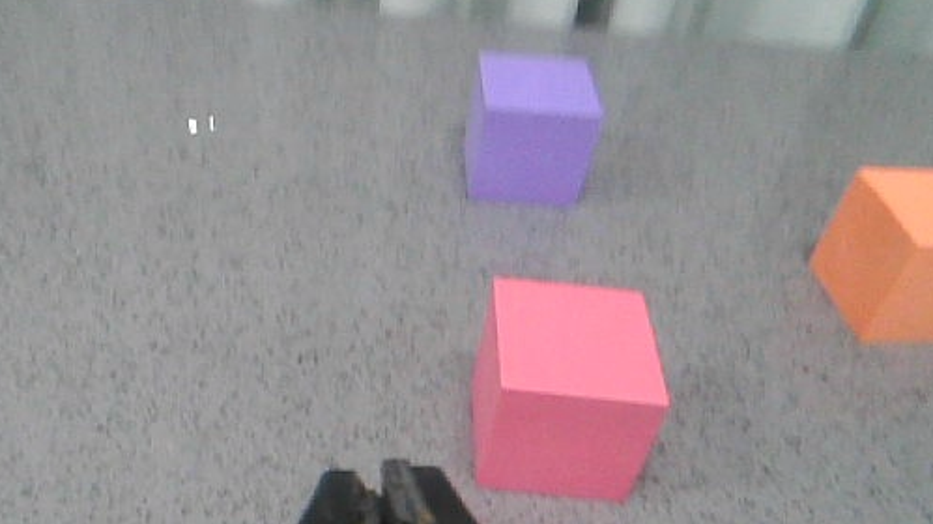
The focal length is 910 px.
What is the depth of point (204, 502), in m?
0.347
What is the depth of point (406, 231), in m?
0.479
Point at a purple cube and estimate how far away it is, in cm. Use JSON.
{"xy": [535, 126], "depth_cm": 47.2}
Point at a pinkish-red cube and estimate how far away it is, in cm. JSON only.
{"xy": [571, 384], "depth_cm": 32.4}
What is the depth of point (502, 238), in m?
0.481
